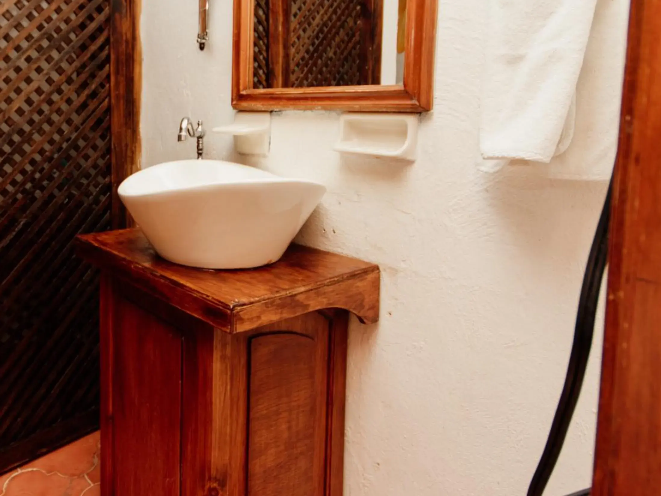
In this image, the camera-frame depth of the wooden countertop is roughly 96.1cm.
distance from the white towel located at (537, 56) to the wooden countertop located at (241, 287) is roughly 53.4cm
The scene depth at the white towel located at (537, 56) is 80.0cm.
